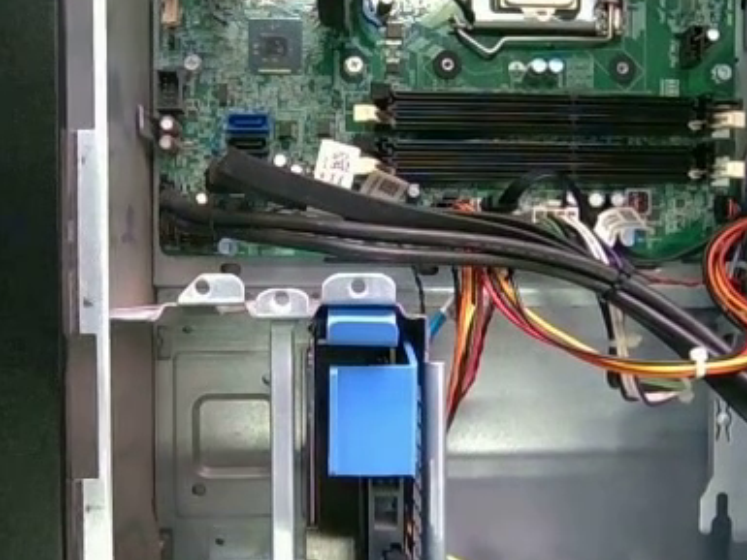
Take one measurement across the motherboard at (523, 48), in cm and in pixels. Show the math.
Actual size ≈ 24.6 cm
Edge pixels: (156, 48), (734, 48)
Size in pixels = 734 - 156 = 578 px
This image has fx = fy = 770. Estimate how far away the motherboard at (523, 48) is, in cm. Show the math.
Depth = focal length · actual size / size in pixels = 770 · 24.6 / 578 = 32.8 cm
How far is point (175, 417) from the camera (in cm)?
33.0
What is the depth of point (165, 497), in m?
0.330
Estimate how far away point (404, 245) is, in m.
0.251
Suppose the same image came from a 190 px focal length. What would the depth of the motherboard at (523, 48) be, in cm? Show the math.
Depth = focal length · actual size / size in pixels = 190 · 24.6 / 578 = 8.1 cm
